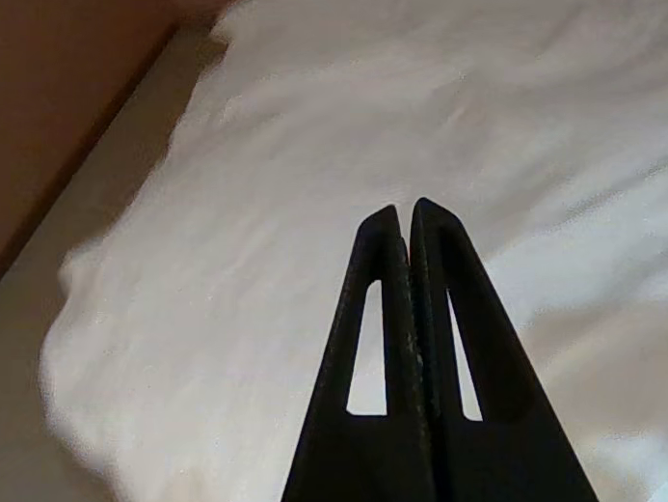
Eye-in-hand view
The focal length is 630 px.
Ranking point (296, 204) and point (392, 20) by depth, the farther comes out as point (392, 20).
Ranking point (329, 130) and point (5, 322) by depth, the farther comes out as point (5, 322).
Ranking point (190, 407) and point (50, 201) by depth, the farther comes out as point (50, 201).
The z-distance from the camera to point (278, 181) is 0.51 m.
